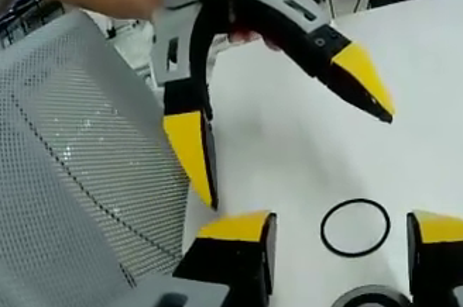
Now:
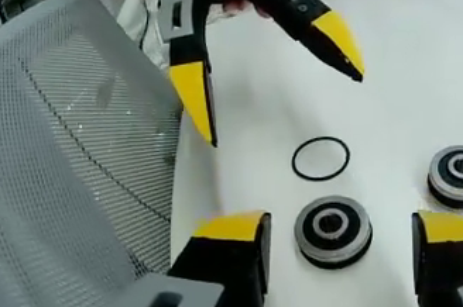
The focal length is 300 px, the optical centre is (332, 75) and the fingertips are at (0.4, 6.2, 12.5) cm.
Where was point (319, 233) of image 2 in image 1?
out of view
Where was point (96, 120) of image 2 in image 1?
[99, 162]
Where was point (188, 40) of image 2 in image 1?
[184, 84]
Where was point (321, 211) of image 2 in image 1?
[358, 306]
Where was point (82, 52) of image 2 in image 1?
[81, 87]
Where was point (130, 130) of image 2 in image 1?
[134, 175]
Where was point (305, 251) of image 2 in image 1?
out of view
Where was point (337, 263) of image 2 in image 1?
out of view
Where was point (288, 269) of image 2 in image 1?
out of view
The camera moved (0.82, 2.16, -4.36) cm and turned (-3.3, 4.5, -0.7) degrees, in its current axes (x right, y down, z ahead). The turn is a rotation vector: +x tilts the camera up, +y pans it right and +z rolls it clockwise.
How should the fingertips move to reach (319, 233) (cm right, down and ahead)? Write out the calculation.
Match in image 1: out of view, so can't triangulate
Depth ≈ 14.2 cm
Right of the camera ≈ -0.7 cm
Down from the camera ≈ 8.3 cm
From the fingertips = (right, down, depth) - fingertips = (-0.7, 8.3, 14.2) - (0.4, 6.2, 12.5) = (-1.1, 2.1, 1.7) cm
Between the fingers? no
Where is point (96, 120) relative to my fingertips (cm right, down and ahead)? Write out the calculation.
Match in image 1: (99, 162)
Lens distortion: too large to triangulate
Depth ≈ 19.6 cm
Right of the camera ≈ -20.2 cm
Down from the camera ≈ 3.9 cm
From the fingertips = (right, down, depth) - fingertips = (-20.2, 3.9, 19.6) - (0.4, 6.2, 12.5) = (-20.6, -2.3, 7.1) cm
Between the fingers? no
